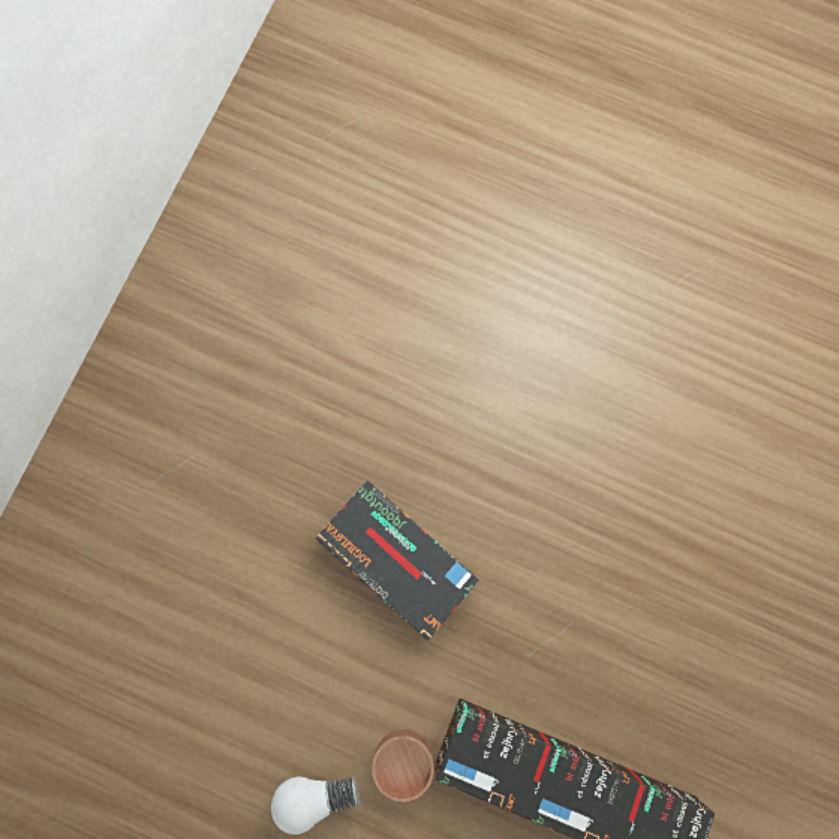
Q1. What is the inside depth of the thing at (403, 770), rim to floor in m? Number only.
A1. 0.013

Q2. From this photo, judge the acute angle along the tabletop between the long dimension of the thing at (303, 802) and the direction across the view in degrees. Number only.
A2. 13

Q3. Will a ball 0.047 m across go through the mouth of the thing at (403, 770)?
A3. No

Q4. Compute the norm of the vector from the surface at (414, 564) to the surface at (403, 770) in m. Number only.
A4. 0.124

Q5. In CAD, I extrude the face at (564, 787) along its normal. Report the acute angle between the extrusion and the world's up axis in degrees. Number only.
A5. 0

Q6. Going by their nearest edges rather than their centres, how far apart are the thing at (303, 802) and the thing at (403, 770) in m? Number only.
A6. 0.011

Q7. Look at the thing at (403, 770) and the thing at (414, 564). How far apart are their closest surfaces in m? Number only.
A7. 0.056

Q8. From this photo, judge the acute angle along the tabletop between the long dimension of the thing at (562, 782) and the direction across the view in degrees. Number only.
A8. 22

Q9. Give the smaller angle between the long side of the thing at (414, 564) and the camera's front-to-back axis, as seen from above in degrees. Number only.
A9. 51

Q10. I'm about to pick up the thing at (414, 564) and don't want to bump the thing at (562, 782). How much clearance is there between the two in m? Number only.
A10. 0.042

